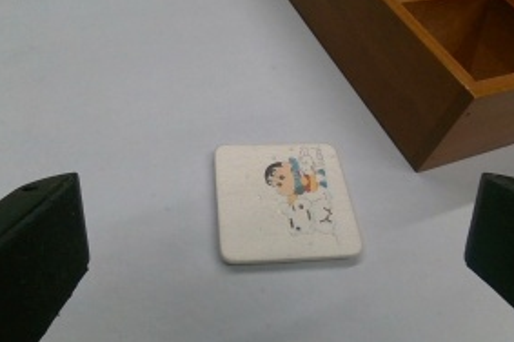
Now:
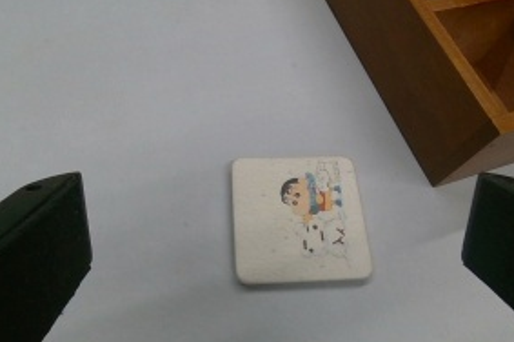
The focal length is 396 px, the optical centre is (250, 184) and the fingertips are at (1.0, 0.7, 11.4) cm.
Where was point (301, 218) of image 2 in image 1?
[287, 198]
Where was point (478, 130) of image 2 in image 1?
[452, 101]
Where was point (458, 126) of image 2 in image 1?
[433, 102]
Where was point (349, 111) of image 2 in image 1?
[329, 106]
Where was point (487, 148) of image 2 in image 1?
[463, 118]
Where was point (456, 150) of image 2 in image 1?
[434, 126]
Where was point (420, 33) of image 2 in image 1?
[389, 21]
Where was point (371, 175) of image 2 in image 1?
[355, 163]
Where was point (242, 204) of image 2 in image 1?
[226, 186]
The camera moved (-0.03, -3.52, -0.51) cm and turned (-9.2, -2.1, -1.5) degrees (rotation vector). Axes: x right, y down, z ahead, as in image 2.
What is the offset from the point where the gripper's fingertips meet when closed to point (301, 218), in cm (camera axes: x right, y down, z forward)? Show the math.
In image 1: (287, 198)
Lens distortion: small
With the camera's turn undone = (287, 198) rotated by (9.2, 2.1, 1.5) degrees = (302, 135)
Shift in y = 135 - 218 = -83 px
Pixels from centre = 135 - 184 = -49 px
Depth = (focal length * move down - pixels from centre * move ahead) / shift = (396 * (-3.52) - (-49) * (-0.51)) / (-83) = (-1393.92 - 24.99) / (-83) = -1418.91 / (-83) = 17.1 cm
Right of the camera = (x - centre x) * depth / focal length = (301 - 250) * 17.1 / 396 = 2.2 cm
Down from the camera = (y - centre y) * depth / focal length = (218 - 184) * 17.1 / 396 = 1.5 cm
Offset = (right, down, depth) - fingertips = (2.2, 1.5, 17.1) - (1.0, 0.7, 11.4) = (1.2, 0.8, 5.7) cm
Would the fingertips close on that exact spot? no
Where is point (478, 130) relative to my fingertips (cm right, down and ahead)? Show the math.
In image 1: (452, 101)
Lens distortion: small
With the camera's turn undone = (452, 101) rotated by (9.2, 2.1, 1.5) degrees = (484, 35)
Shift in y = 35 - 130 = -95 px
Pixels from centre = 35 - 184 = -149 px
Depth = (focal length * move down - pixels from centre * move ahead) / shift = (396 * (-3.52) - (-149) * (-0.51)) / (-95) = (-1393.92 - 75.99) / (-95) = -1469.91 / (-95) = 15.5 cm
Right of the camera = (x - centre x) * depth / focal length = (478 - 250) * 15.5 / 396 = 8.9 cm
Down from the camera = (y - centre y) * depth / focal length = (130 - 184) * 15.5 / 396 = -2.1 cm
Offset = (right, down, depth) - fingertips = (8.9, -2.1, 15.5) - (1.0, 0.7, 11.4) = (7.9, -2.8, 4.1) cm
Would the fingertips close on that exact spot? no
